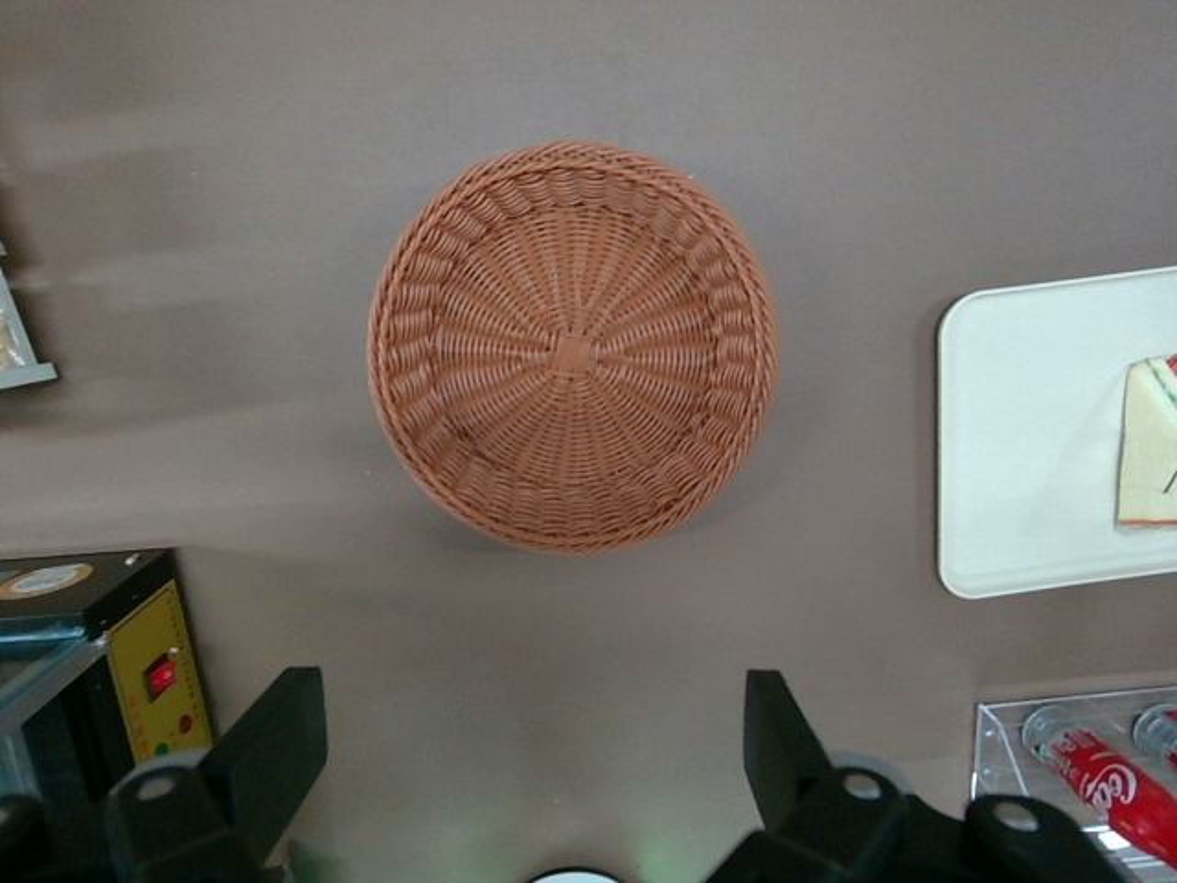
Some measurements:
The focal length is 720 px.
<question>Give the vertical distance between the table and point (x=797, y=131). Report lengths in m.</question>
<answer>0.000 m</answer>
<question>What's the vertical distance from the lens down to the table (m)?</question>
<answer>0.566 m</answer>
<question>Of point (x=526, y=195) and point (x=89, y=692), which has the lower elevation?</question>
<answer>point (x=526, y=195)</answer>
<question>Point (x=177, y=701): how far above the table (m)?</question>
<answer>0.047 m</answer>
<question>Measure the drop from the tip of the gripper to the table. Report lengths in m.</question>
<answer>0.420 m</answer>
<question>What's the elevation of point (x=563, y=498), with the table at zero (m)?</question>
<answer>0.020 m</answer>
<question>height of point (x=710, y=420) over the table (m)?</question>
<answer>0.029 m</answer>
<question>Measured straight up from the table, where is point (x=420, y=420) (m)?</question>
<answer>0.034 m</answer>
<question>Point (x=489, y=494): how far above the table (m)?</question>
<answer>0.031 m</answer>
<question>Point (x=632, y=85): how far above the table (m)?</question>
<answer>0.000 m</answer>
